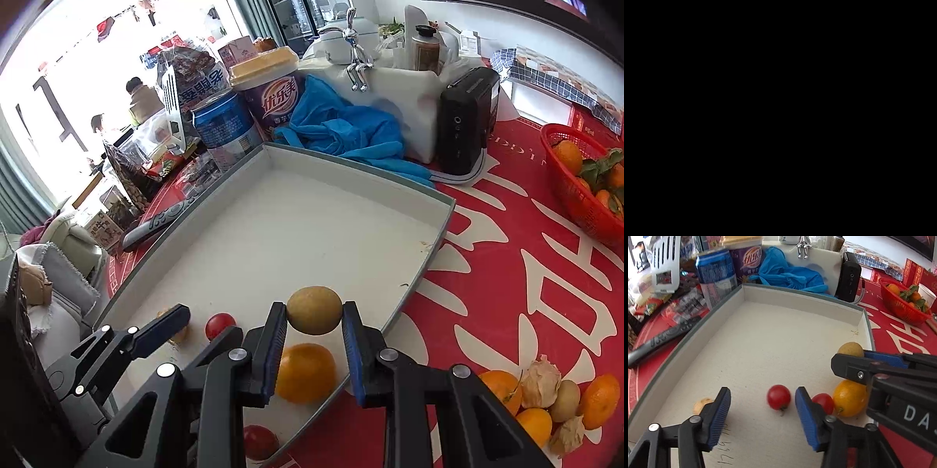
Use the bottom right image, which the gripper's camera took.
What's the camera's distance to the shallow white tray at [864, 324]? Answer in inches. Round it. 6
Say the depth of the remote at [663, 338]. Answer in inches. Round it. 8
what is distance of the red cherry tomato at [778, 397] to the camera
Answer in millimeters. 118
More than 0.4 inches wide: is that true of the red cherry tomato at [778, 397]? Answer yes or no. Yes.
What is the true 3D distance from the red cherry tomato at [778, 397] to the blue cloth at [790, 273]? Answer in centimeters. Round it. 21
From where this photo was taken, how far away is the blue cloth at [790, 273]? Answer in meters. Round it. 0.23
